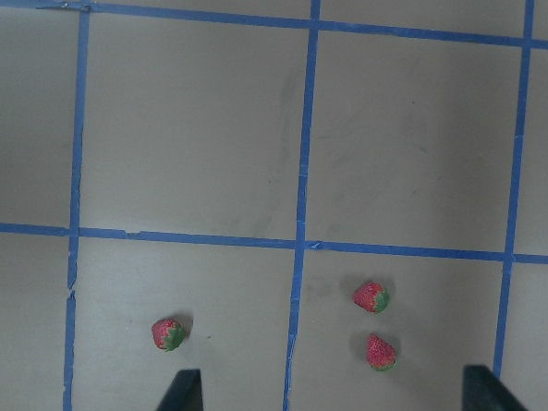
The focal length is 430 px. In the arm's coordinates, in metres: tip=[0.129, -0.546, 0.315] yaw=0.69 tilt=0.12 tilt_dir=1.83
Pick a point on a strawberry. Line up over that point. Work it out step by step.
Strawberry: pixel (372, 296)
Spot straight below the gripper: (297, 275)
Error right in the picture: about 0.077 m
Error up in the picture: about -0.021 m
Picture right, in the arm's axes = (cos(yaw), sin(yaw)) = (cos(0.69), sin(0.69)) = (0.771, 0.637)
Picture up, in the arm's axes = (-sin(yaw), cos(yaw)) = (-0.637, 0.771)
Move = error right * picture right + error up * picture up = 0.077 * (0.771, 0.637) + (-0.021) * (-0.637, 0.771) = (0.073, 0.033) m
New position = tip + move = (0.129, -0.546) + (0.073, 0.033) = (0.202, -0.513) m
Distance to move = sqrt(0.073^2 + 0.033^2) = 0.080 m
Lined up before moving (within 0.02 m)? 0.080 >= 0.02, so no
